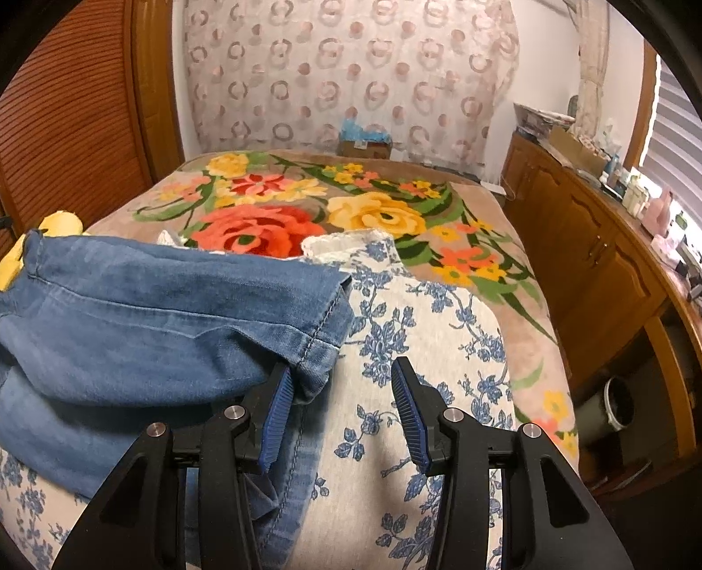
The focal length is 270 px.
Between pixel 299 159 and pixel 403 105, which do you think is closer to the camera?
pixel 299 159

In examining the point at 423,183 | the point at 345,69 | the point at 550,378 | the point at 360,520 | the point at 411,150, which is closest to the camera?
the point at 360,520

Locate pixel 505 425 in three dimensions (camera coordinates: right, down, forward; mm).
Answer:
(105, 93, 144)

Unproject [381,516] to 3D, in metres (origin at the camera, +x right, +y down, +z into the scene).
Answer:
(0.018, 0.124, 0.107)

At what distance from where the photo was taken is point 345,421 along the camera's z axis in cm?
14.7

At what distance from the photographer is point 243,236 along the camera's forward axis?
70.7 centimetres

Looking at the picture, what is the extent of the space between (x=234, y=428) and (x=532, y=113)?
203.7 centimetres

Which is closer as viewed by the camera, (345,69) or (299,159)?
(299,159)

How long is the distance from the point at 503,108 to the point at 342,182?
142.5cm

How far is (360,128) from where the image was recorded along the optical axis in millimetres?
1594

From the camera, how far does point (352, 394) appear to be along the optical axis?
0.16 meters

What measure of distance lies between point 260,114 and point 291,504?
81.84 inches

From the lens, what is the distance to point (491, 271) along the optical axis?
2.219 feet

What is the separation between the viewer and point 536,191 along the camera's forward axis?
1273 millimetres

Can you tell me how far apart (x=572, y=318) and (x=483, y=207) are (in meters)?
0.65

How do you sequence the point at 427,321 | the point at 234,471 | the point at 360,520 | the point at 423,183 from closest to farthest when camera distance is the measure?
1. the point at 234,471
2. the point at 360,520
3. the point at 427,321
4. the point at 423,183

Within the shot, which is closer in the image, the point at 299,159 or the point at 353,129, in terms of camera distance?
the point at 299,159

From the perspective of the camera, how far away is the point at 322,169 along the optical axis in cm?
105.6

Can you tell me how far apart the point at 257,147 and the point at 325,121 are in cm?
54.8

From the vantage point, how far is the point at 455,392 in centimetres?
16.2

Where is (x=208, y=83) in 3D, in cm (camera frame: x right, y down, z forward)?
(-102.5, -148.7, 138.3)

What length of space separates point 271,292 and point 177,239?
59.0 centimetres

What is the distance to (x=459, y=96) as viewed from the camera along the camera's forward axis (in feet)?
4.44
